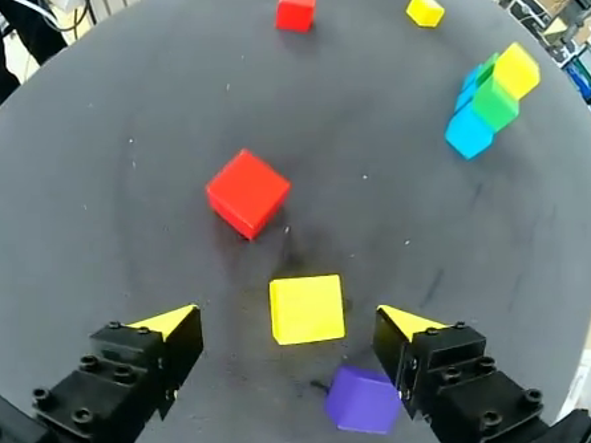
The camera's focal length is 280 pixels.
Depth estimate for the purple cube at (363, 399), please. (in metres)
About 0.112 metres.
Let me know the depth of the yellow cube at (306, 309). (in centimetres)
About 12.0 centimetres.
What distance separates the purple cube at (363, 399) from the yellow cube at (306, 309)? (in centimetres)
About 5.4 centimetres.
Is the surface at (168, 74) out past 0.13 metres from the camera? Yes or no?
Yes.
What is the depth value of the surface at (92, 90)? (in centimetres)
About 16.3 centimetres.
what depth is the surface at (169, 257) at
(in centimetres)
About 14.5 centimetres.
